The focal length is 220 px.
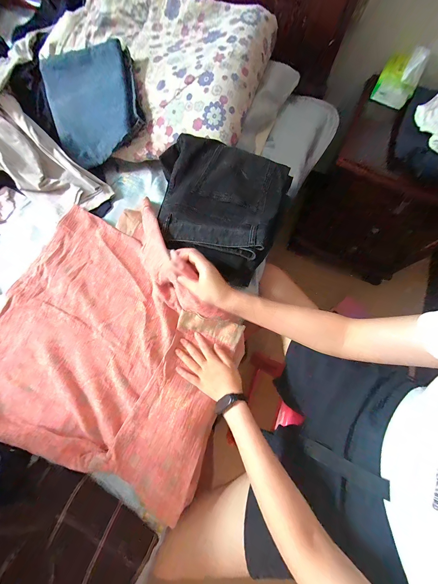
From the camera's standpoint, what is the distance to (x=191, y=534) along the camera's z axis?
1.402ft

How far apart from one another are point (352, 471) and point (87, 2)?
1.160 metres

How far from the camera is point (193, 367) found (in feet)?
1.535

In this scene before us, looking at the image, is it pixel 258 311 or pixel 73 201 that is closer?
pixel 258 311

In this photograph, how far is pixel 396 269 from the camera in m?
0.885

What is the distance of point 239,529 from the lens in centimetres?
39.3

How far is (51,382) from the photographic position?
1.523ft

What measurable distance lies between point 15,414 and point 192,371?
345 millimetres

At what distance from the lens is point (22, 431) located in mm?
413

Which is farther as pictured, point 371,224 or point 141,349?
point 371,224

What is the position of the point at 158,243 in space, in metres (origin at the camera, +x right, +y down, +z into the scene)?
(-0.116, -0.093, 0.426)

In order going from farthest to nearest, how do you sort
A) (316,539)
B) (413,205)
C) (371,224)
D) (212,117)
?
(371,224) > (413,205) > (212,117) > (316,539)

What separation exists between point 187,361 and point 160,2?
2.865 feet

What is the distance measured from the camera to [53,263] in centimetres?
53.5

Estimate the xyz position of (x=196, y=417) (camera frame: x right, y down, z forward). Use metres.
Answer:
(-0.044, 0.246, 0.440)

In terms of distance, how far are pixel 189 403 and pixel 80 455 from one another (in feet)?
0.683

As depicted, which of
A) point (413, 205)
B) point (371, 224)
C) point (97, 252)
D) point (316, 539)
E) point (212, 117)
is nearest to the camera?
point (316, 539)

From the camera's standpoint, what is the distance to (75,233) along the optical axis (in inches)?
22.23

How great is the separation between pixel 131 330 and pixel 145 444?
22.1cm

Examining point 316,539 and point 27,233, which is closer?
point 316,539

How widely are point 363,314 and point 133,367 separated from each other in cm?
102.6

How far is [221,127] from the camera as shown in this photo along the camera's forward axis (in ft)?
1.654

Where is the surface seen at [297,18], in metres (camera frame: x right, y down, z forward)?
(0.179, -0.628, 0.513)
